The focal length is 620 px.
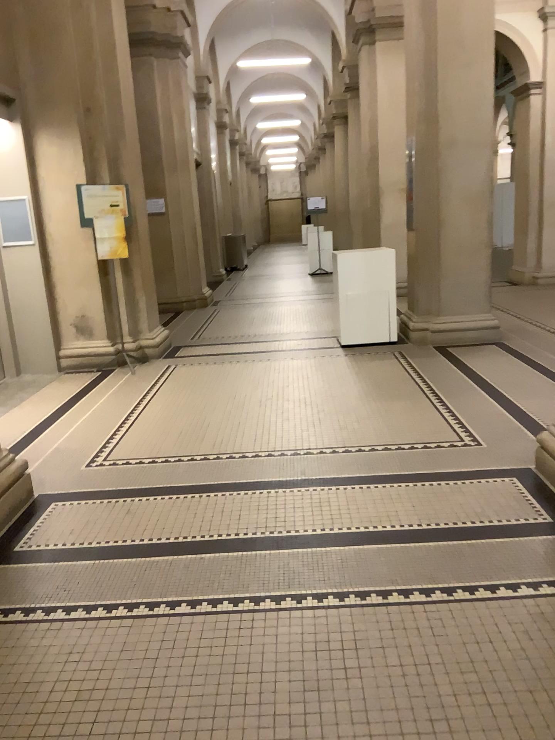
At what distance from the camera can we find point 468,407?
435 cm

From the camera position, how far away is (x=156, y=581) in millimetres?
2471

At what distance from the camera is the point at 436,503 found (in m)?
3.01

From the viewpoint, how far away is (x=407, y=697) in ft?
5.98

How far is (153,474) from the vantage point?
3.57m

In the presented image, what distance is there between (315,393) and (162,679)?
3.12 meters

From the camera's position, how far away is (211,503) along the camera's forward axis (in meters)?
3.15

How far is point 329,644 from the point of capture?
206 centimetres

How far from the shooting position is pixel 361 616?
219 cm

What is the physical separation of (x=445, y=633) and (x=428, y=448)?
67.1 inches

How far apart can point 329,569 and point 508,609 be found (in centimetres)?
68

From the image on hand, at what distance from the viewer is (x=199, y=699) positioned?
186cm

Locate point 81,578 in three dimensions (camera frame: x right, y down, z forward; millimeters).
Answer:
(-804, 855, 2518)

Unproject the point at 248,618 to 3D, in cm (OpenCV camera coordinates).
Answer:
(-11, 89, 220)

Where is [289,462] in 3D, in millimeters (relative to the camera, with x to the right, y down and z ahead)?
(61, 553, 3615)

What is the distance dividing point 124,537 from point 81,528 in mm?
267

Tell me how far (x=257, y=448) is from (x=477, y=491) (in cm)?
138
